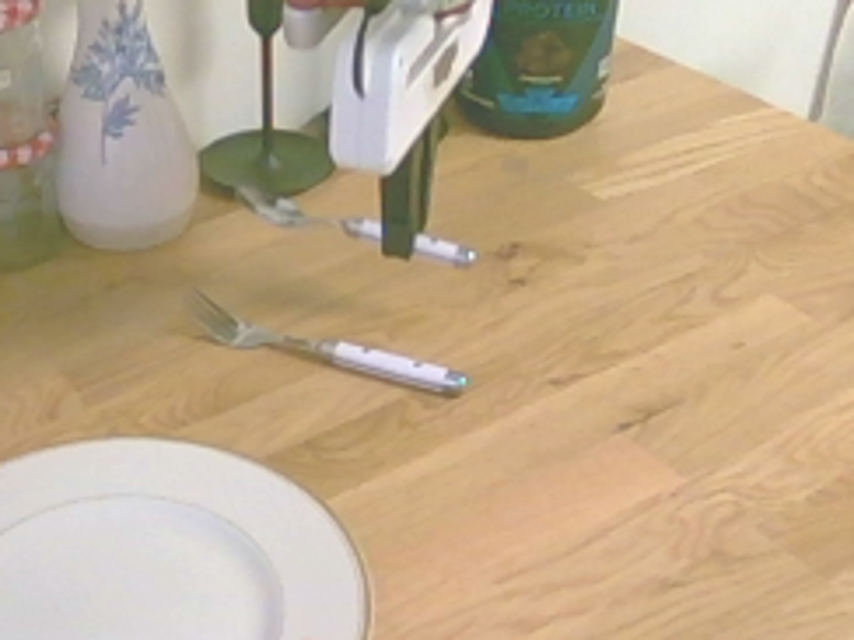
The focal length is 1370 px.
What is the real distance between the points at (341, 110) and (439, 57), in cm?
9.2
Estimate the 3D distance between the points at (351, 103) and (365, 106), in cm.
0.8
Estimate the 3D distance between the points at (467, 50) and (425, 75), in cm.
8.3
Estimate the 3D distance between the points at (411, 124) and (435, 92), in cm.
4.3
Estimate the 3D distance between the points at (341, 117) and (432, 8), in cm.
8.4
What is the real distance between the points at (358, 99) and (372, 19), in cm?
4.3
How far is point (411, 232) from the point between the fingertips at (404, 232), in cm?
1.6
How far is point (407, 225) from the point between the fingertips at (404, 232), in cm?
1.9
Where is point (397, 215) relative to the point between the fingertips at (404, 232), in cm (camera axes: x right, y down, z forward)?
-0.7, -0.9, -2.1
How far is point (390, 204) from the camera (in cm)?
85.9
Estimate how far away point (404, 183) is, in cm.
84.2
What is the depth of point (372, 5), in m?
0.710
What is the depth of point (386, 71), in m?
0.718
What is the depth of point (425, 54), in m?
0.773
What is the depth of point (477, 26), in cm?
85.2
